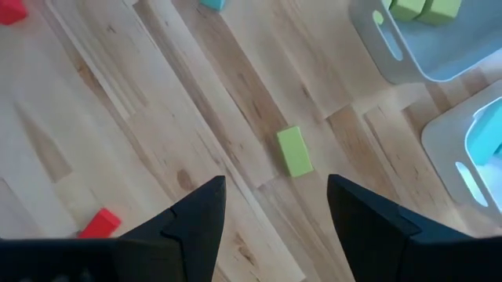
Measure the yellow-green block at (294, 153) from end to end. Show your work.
Real span ≈ 6.0 cm
Edge pixels: (286, 129), (302, 174)
Span in the image = √((302 − 286)² + (174 − 129)²) = 48 px
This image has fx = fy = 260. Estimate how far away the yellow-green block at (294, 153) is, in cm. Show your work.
Distance = focal length × real span ÷ span in the image = 260 × 6.0 ÷ 48 = 32.5 cm
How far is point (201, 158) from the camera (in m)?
0.332
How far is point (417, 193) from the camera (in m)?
0.343
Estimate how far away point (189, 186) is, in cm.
33.5
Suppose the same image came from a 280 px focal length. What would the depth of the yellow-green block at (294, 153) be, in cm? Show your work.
Distance = focal length × real span ÷ span in the image = 280 × 6.0 ÷ 48 = 35.0 cm
